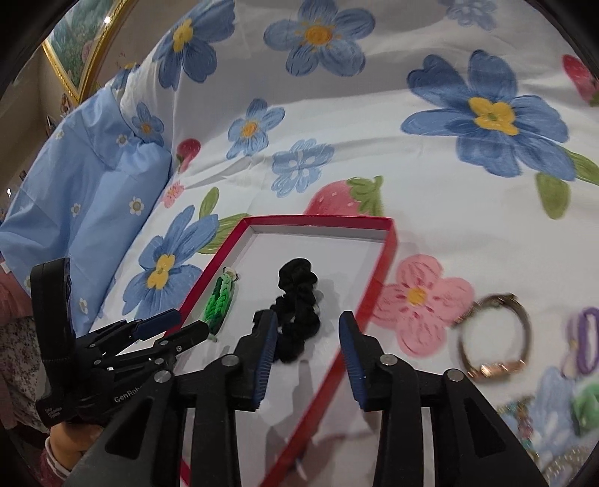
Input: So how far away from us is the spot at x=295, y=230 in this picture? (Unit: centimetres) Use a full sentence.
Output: The spot at x=295, y=230 sits 27 cm from the camera.
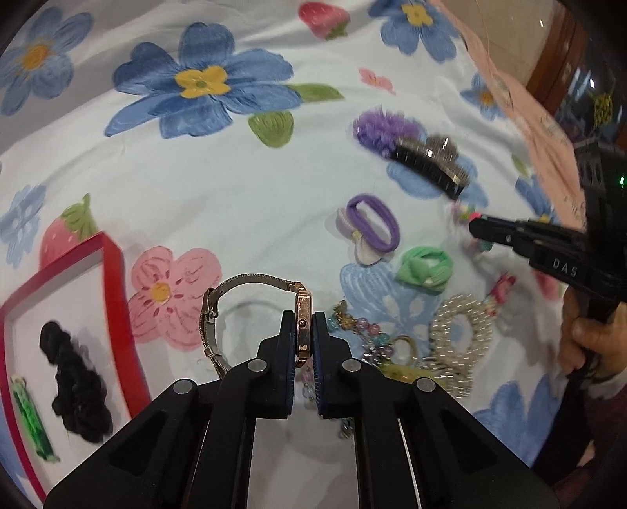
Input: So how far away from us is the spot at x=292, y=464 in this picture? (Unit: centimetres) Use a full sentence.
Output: The spot at x=292, y=464 sits 10 cm from the camera.
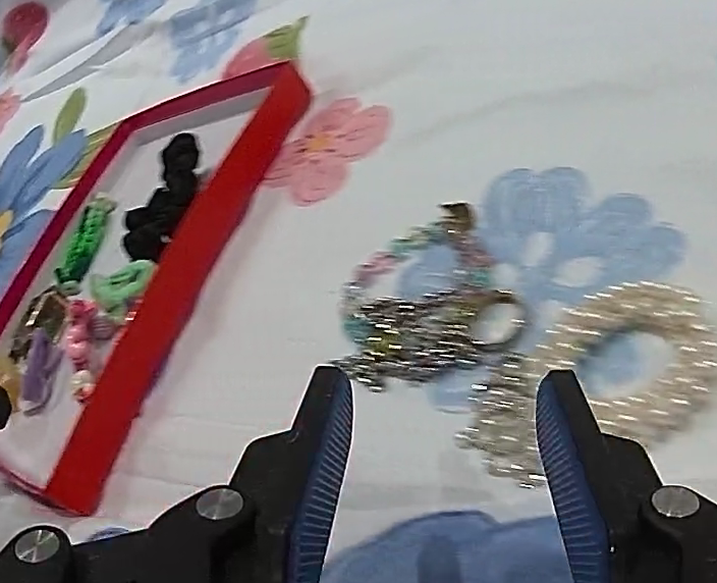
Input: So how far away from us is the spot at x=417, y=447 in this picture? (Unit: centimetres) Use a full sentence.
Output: The spot at x=417, y=447 sits 21 cm from the camera.
